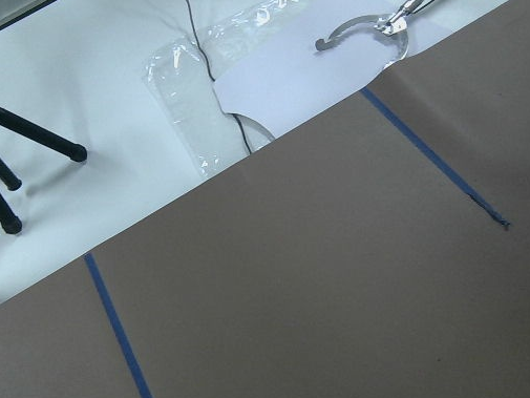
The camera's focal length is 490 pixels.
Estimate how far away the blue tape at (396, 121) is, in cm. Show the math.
True size ≈ 25.0 cm
Edges: (361, 89), (507, 227)
Size in the image = √((507 - 361)² + (227 - 89)²) = 201 px
Depth = focal length · true size / size in the image = 490 · 25.0 / 201 = 60.9 cm
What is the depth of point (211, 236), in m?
0.573
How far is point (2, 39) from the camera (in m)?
1.013
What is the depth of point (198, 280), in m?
0.549
